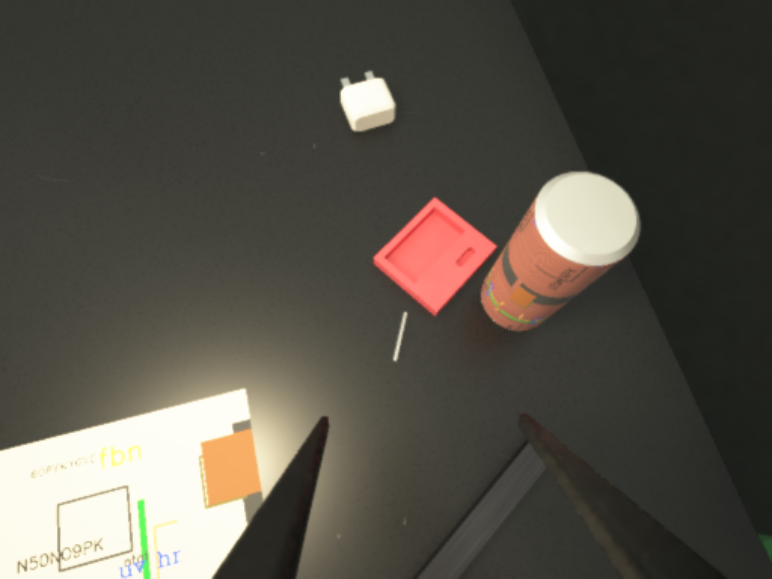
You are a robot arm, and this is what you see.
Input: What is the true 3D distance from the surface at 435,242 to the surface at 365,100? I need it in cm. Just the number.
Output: 13.3
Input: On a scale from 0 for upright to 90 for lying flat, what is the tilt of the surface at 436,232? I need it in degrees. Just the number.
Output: 90
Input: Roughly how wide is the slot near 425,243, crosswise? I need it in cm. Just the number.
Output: 3.2
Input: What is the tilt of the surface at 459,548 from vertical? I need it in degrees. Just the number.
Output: 90
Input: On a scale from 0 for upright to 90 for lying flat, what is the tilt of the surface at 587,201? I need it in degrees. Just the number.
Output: 90
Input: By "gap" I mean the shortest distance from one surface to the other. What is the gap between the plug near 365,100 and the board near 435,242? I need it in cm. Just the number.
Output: 8.6
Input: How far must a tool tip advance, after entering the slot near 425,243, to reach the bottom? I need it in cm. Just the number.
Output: 1.0
